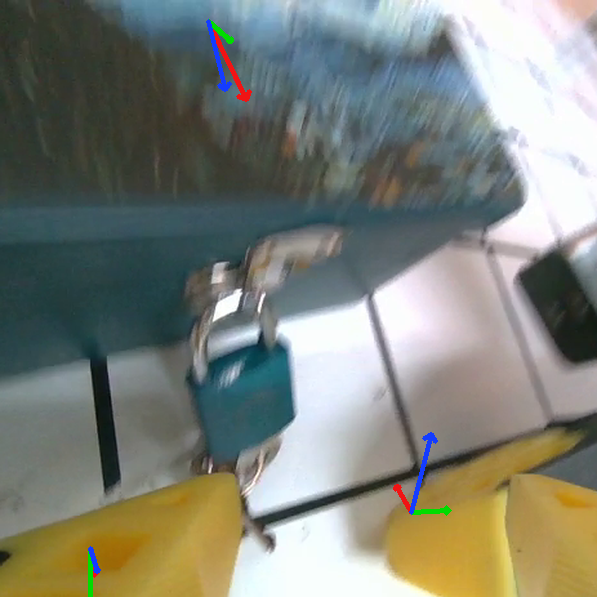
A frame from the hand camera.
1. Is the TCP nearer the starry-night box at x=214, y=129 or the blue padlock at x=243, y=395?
the blue padlock
